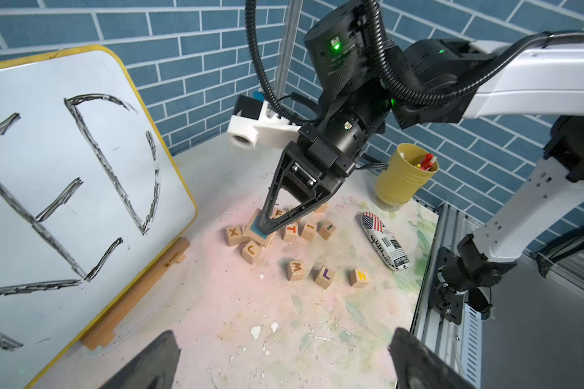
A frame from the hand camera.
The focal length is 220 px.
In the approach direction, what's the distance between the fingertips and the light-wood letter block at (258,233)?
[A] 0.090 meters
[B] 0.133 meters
B

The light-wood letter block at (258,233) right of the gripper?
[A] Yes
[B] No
B

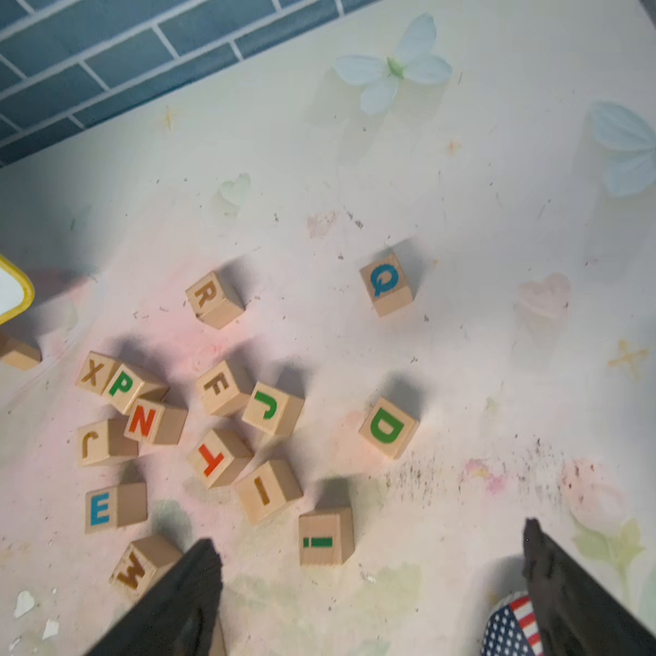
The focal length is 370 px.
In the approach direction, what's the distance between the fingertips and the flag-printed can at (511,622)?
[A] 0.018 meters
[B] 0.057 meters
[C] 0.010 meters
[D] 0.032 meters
B

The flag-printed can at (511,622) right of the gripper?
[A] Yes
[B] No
A

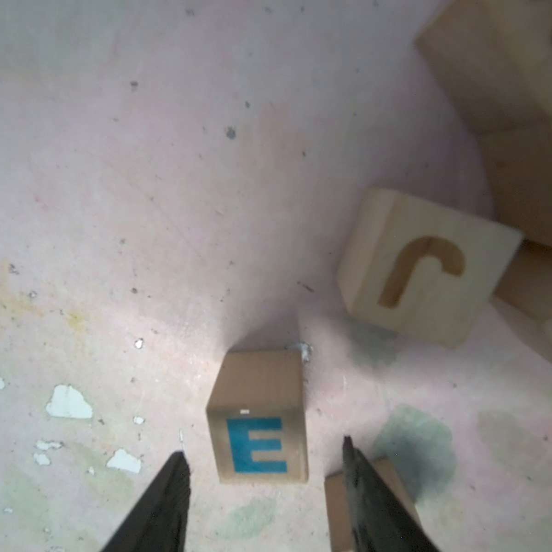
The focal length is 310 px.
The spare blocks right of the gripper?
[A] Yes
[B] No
A

